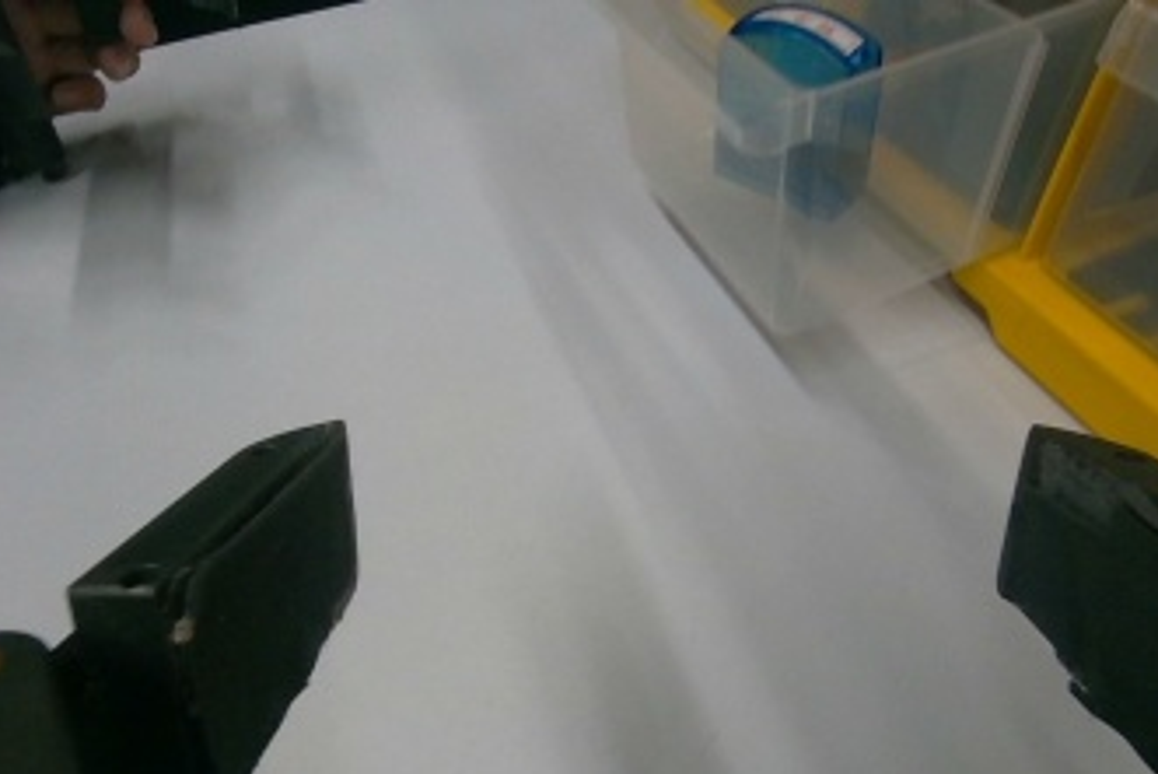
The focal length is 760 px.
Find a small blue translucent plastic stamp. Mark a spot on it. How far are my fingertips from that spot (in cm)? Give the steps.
Where the fingertips would meet: pixel (660, 464), depth: about 11.2 cm
Small blue translucent plastic stamp: pixel (795, 134), depth: about 17.2 cm
Ahead = object depth - fingertip depth = 17.2 - 11.2 = 6.0 cm
Right of the fingertips: about 3.6 cm
Down from the fingertips: about -7.1 cm
Distance = sqrt(ahead^2 + right^2 + down^2) = sqrt(6.0^2 + 3.6^2 + (-7.1)^2) = 10.0 cm
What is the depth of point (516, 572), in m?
0.214
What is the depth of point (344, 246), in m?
0.317
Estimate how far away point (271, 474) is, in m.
0.078
